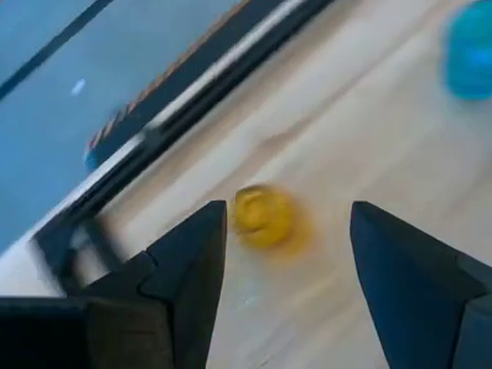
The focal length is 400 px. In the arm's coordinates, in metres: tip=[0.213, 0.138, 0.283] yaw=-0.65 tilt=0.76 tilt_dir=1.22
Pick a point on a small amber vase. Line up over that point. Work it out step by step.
Small amber vase: pixel (264, 218)
Where the gripper would land: (355, 278)
Offset right in the image: about -0.063 m
Offset up in the image: about 0.043 m
Image right, in the arm's axes = (cos(yaw), sin(yaw)) = (cos(-0.65), sin(-0.65)) = (0.796, -0.605)
Image up, in the arm's axes = (-sin(yaw), cos(yaw)) = (0.605, 0.796)
Move = offset right * image right + offset up * image up = -0.063 * (0.796, -0.605) + 0.043 * (0.605, 0.796) = (-0.024, 0.072) m
New position = tip + move = (0.213, 0.138) + (-0.024, 0.072) = (0.189, 0.210) m
Distance to move = sqrt((-0.024)^2 + 0.072^2) = 0.076 m
Lined up before moving (within 0.02 m)? 0.076 >= 0.02, so no
